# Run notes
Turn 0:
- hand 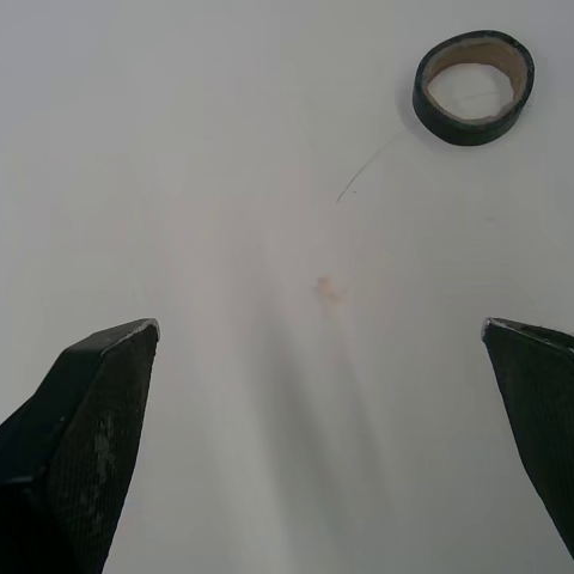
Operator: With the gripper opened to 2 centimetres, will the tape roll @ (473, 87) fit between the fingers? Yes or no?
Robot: No
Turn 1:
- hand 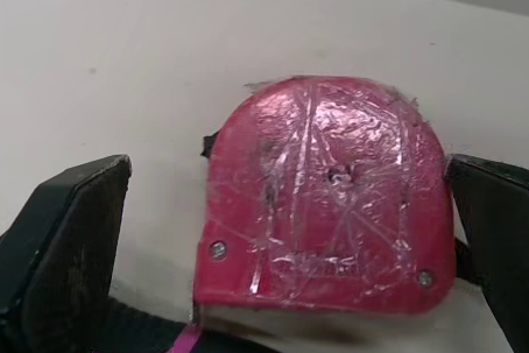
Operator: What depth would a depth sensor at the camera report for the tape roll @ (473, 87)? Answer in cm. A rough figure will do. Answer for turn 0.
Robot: It's roughly 18 centimetres from the lens.
